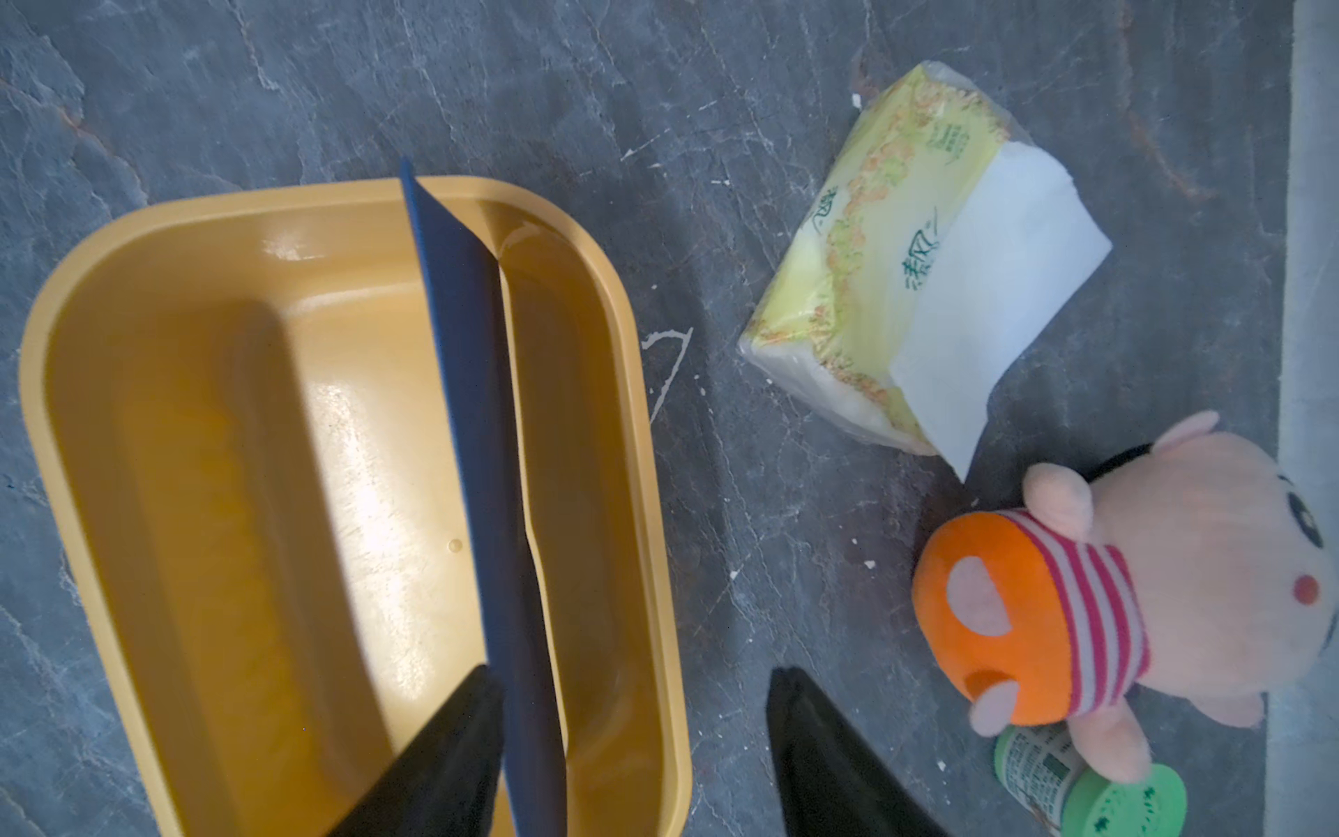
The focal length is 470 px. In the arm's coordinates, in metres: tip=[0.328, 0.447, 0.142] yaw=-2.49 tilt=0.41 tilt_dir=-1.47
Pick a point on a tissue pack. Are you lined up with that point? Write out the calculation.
Tissue pack: pixel (870, 289)
Spot straight below the gripper: (591, 504)
Error right in the image ≈ 0.104 m
Error up in the image ≈ 0.087 m
Image right, in the arm's axes = (cos(yaw), sin(yaw)) = (cos(-2.49), sin(-2.49)) = (-0.795, -0.606)
Image up, in the arm's axes = (-sin(yaw), cos(yaw)) = (0.606, -0.795)
Move = error right × image right + error up × image up = 0.104 × (-0.795, -0.606) + 0.087 × (0.606, -0.795) = (-0.030, -0.132) m
New position = tip + move = (0.328, 0.447) + (-0.030, -0.132) = (0.298, 0.315) m
Length of the move = √((-0.030)² + (-0.132)²) = 0.135 m
Lined up (within 0.02 m)? 0.135 ≥ 0.02, so no
